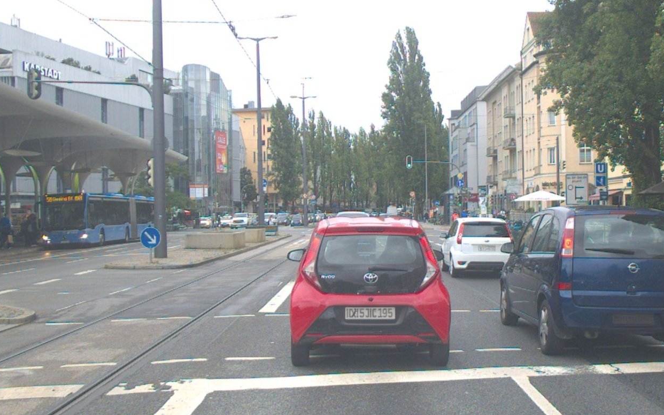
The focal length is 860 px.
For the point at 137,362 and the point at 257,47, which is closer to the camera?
the point at 137,362

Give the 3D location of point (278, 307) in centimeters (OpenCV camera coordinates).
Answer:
(-87, 156, 1424)

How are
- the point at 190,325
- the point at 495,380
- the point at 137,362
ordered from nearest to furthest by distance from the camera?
the point at 495,380, the point at 137,362, the point at 190,325

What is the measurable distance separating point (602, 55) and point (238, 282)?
17377 millimetres

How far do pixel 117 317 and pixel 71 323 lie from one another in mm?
741

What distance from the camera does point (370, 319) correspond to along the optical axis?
8081mm

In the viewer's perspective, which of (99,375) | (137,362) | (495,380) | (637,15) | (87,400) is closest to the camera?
(87,400)

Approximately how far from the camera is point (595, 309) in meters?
8.67

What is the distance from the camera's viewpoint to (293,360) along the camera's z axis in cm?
845

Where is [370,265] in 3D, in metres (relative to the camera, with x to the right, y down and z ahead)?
(0.37, 0.52, 8.13)

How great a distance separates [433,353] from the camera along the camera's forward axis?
8.31m

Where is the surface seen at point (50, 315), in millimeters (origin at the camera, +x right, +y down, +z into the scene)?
(-4285, 1575, 13436)

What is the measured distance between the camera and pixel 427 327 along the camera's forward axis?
26.7 ft

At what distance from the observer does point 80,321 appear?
12.8 meters

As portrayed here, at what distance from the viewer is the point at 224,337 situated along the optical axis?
10.8 metres

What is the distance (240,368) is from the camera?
8.52 meters

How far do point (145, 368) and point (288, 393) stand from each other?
1.68m

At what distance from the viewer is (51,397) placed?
7328 millimetres

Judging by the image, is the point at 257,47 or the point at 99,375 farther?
the point at 257,47

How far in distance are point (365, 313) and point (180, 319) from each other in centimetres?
536

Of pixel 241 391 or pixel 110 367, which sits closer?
pixel 241 391

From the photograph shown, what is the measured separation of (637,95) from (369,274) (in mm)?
24890

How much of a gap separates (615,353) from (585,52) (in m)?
31.0
